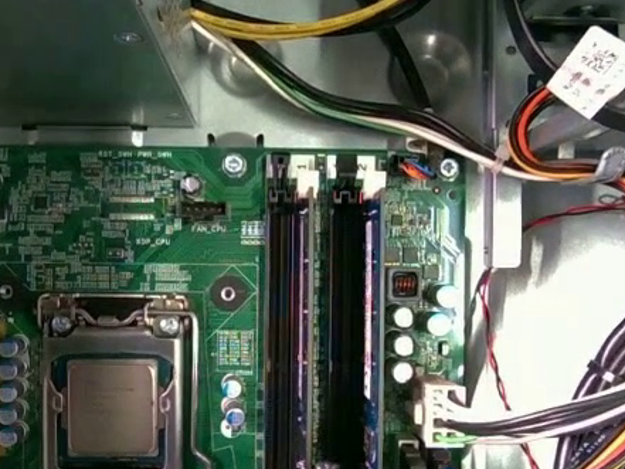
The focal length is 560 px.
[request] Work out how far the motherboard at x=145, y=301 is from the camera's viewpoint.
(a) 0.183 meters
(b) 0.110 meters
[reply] (a)
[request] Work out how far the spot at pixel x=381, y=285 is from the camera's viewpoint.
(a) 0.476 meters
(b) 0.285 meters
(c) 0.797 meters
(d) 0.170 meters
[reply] (d)
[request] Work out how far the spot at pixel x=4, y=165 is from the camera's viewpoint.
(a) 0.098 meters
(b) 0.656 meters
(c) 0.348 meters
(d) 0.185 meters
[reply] (d)
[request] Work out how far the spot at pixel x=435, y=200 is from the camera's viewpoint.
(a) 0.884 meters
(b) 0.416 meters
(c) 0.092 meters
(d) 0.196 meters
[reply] (d)
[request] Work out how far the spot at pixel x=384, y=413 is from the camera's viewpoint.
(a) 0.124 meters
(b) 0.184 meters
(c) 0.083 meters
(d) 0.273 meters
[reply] (b)
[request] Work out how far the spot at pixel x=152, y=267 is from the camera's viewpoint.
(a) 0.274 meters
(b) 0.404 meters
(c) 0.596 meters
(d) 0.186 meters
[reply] (d)
